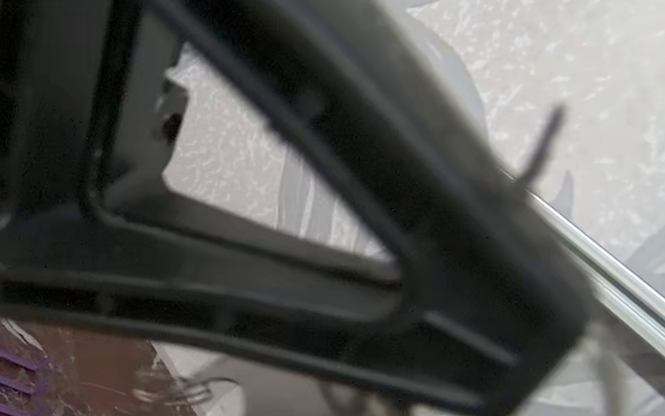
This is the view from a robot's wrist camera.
1. Find the distance between point [257, 246] and the camera. Use cm. No need to be exact. Answer in JSON.
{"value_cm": 7}
2. Find the distance between point [590, 410] and the camera. Use cm. No need to be exact. Answer in JSON.
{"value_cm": 53}
3. Find the distance between point [572, 404] and the camera. Use cm. No need to be exact. Answer in JSON.
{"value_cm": 54}
4. Find the distance between point [224, 56] and the camera. Use cm. No need to be exact. Answer in JSON.
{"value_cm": 5}
5. Find the distance between point [143, 207] and the camera. Use cm. No need to be exact. Answer in JSON.
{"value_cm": 8}
